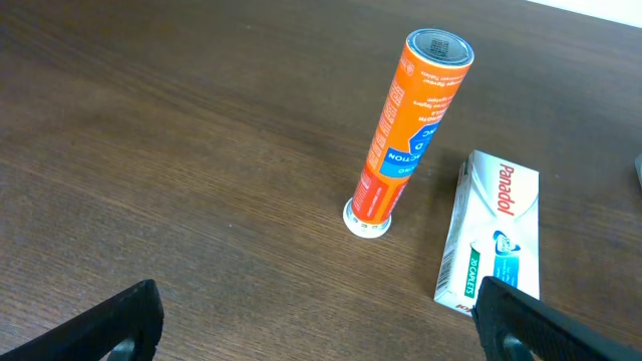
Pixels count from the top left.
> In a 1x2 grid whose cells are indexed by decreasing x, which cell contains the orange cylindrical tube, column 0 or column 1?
Column 0
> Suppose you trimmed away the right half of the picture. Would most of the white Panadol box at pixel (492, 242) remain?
No
